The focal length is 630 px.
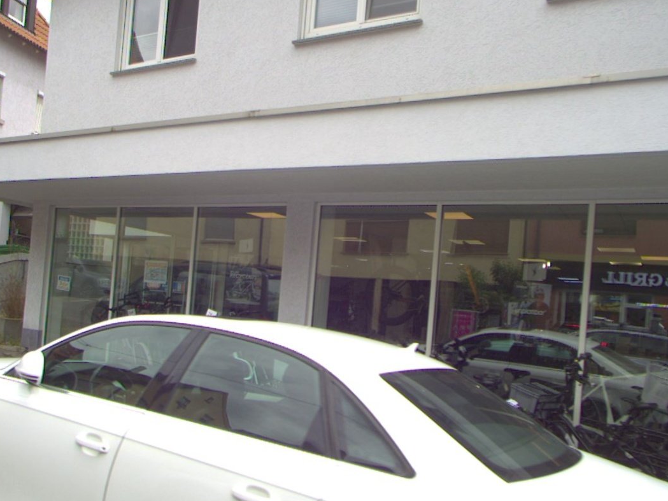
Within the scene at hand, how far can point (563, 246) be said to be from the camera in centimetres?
1150

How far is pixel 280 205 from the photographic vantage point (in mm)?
7598

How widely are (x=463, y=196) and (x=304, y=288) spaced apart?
202cm

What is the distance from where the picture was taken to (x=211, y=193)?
770cm

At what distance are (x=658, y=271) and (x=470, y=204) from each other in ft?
33.9

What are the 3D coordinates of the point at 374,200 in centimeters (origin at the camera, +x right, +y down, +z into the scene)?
(42, -51, 697)

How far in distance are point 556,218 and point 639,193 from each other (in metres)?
2.86

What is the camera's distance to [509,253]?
13585mm

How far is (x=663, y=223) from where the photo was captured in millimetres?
8409

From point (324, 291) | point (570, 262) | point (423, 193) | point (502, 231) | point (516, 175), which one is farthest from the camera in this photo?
point (570, 262)

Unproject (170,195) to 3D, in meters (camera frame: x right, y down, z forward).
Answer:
(-2.11, -0.68, 7.98)

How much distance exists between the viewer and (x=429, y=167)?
17.2 ft

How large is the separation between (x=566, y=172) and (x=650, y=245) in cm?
628

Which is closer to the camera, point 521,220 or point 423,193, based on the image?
point 423,193

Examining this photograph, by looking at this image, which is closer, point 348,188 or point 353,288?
point 348,188

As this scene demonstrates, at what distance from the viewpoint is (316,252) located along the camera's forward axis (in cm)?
730

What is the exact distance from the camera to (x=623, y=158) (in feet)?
15.0

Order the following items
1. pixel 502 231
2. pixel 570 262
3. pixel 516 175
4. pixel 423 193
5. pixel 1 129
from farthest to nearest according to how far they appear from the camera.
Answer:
pixel 1 129, pixel 570 262, pixel 502 231, pixel 423 193, pixel 516 175

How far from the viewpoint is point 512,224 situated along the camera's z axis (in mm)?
9408

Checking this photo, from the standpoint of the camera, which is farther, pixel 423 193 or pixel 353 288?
pixel 353 288

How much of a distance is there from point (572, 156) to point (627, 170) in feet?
2.50

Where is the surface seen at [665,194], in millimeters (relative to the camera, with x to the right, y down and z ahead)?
(2841, -453, 5708)

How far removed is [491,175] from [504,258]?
9.27 metres
